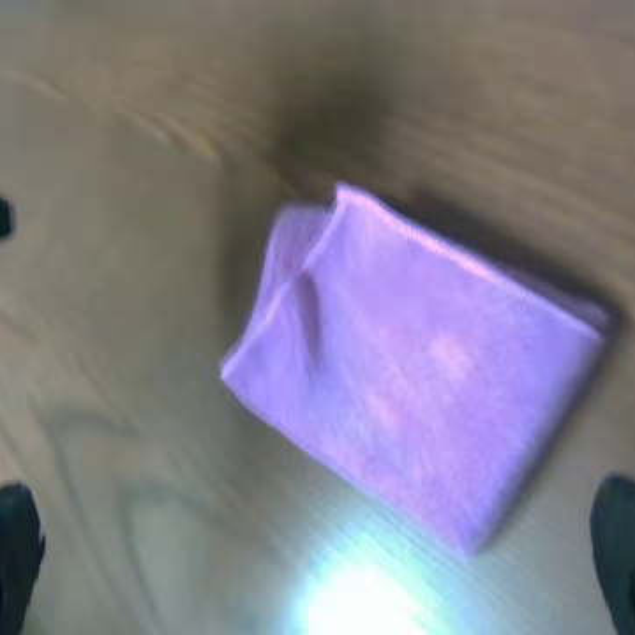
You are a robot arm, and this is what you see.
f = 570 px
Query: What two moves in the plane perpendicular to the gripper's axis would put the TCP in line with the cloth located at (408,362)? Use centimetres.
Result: 4.5cm to the right, then 5.1cm down.
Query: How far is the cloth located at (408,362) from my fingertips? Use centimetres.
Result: About 16.2cm.
